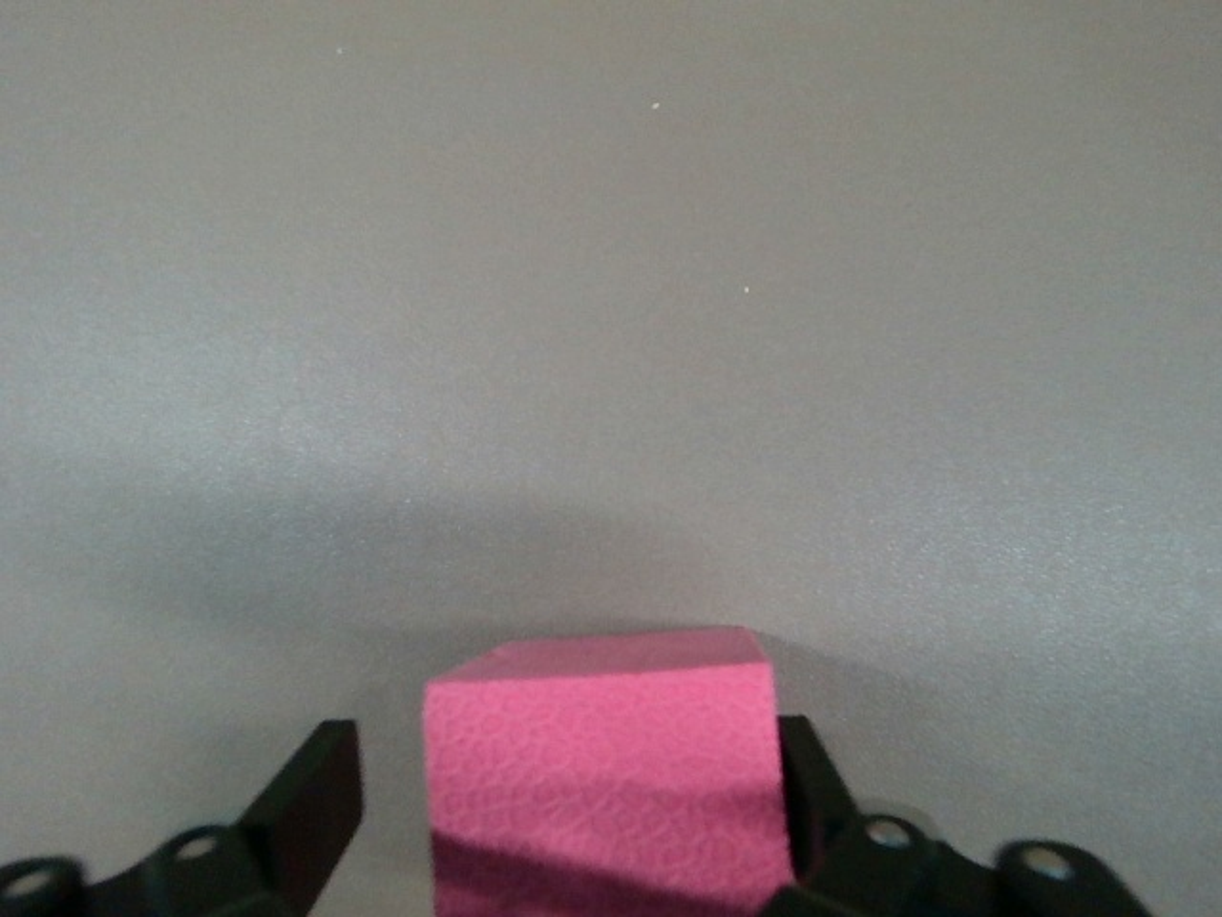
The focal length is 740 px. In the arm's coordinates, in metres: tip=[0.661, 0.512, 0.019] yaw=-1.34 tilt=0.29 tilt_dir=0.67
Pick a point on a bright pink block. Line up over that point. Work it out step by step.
Bright pink block: pixel (602, 765)
Spot straight below the gripper: (566, 730)
Gap right in the image ≈ 0.013 m
Gap up in the image ≈ 0.003 m
Image right, in the arm's axes = (cos(yaw), sin(yaw)) = (cos(-1.34), sin(-1.34)) = (0.229, -0.973)
Image up, in the arm's axes = (-sin(yaw), cos(yaw)) = (0.973, 0.229)
Move = gap right · image right + gap up · image up = 0.013 · (0.229, -0.973) + 0.003 · (0.973, 0.229) = (0.006, -0.012) m
Goal = tip + move = (0.661, 0.512) + (0.006, -0.012) = (0.667, 0.500) m
Length of the move = √(0.006² + (-0.012)²) = 0.013 m
Already lined up (within 0.02 m)? 0.013 < 0.02, so yes
